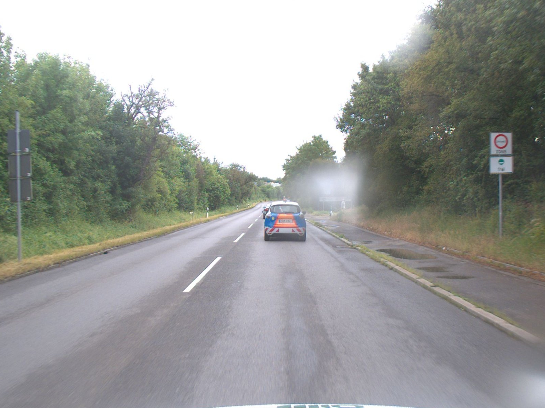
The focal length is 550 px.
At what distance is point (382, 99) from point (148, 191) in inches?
768

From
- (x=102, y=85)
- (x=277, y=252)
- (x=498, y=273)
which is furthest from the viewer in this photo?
(x=102, y=85)

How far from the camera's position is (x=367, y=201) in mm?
37104

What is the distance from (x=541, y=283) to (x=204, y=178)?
2454 inches

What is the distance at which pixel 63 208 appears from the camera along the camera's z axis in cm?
2630

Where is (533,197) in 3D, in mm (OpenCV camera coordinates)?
(7764, -201, 16074)

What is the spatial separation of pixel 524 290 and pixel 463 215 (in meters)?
10.6

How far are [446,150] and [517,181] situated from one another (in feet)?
9.51

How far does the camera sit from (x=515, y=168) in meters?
16.9

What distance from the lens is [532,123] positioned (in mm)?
15231

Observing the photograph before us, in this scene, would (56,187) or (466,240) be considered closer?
(466,240)

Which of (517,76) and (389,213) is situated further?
(389,213)

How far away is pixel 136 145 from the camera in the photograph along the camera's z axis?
3561 centimetres

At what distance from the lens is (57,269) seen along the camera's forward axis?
14296mm

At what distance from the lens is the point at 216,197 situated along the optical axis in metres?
79.2

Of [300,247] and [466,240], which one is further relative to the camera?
[300,247]

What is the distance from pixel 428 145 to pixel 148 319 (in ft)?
62.3

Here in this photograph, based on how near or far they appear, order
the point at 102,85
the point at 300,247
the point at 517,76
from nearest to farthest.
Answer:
the point at 517,76, the point at 300,247, the point at 102,85

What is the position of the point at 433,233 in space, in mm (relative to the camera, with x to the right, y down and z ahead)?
(5513, 948, 18707)

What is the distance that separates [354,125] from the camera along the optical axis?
1303 inches

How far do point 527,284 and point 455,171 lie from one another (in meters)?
11.8

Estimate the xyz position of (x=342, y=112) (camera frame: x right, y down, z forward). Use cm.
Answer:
(476, -594, 3713)

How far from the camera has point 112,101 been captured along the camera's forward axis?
120 ft
